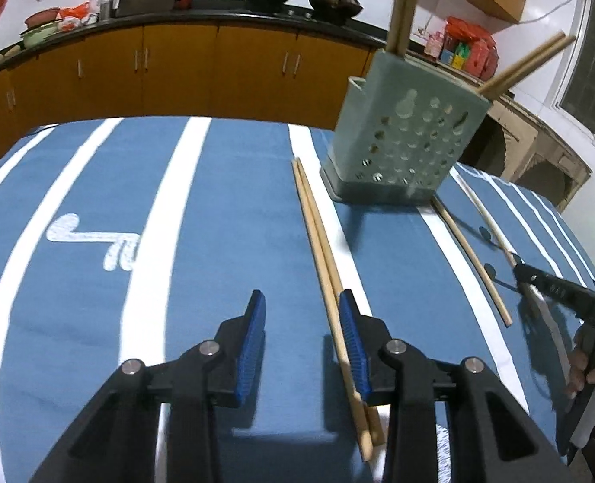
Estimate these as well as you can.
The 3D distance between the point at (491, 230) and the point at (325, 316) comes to 0.28 m.
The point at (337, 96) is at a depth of 1.26 m.
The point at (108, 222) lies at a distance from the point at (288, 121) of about 1.35 m.
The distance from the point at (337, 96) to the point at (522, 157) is 0.97 m.
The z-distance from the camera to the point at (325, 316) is 0.17 m.
